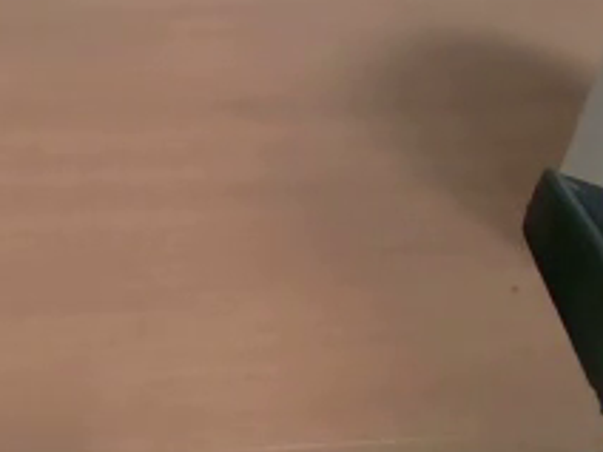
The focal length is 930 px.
| 3D dist point 445,146 to point 49,368 | 28.2 cm |
| farther from viewpoint point 49,368 vs point 445,146 | point 445,146 |
| point 129,430 to point 46,200 straight line | 16.2 cm |
| real distance point 69,183 to point 55,396 | 15.2 cm |
| depth at point 55,396 | 39.3 cm |
| point 129,430 depth estimate | 38.5 cm |
| point 337,234 depth value | 50.0 cm |
| lens-to-point 69,183 distance | 50.5 cm |
